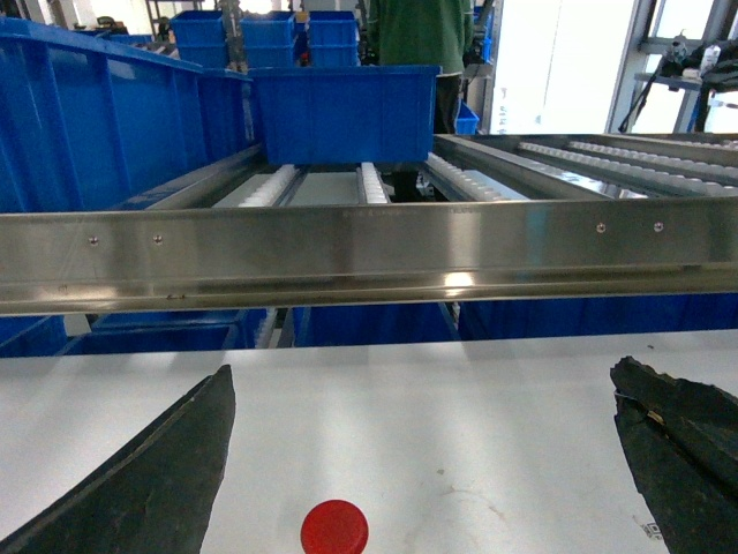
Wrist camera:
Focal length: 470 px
Judging from the image, how far is the red button at 336,528 from the spot at 366,290? Answer in a sentence.
A straight line from the red button at 336,528 to the spot at 366,290 would be 22.9 cm long.
need distance the spot at 596,251 to the white table at 461,404
Answer in a sentence.
The actual distance between the spot at 596,251 and the white table at 461,404 is close to 19.4 cm.
Looking at this photo, what's the depth of the white table at 461,404? Answer in a sentence.
Seen from the camera, the white table at 461,404 lies at a depth of 44.2 cm.
Determine the distance from the spot at 654,403 to the spot at 634,388. Answer in a sentence.
The distance from the spot at 654,403 to the spot at 634,388 is 0.5 cm.
What depth would a depth sensor at the camera report for the spot at 366,290? Answer in a sentence.
From the look of it, the spot at 366,290 is 44.7 cm from the camera.
From the camera's point of view, how much farther is the spot at 596,251 than the spot at 634,388? Answer in a sentence.
Seen from the camera, the spot at 596,251 lies further off than the spot at 634,388 by about 34.9 cm.
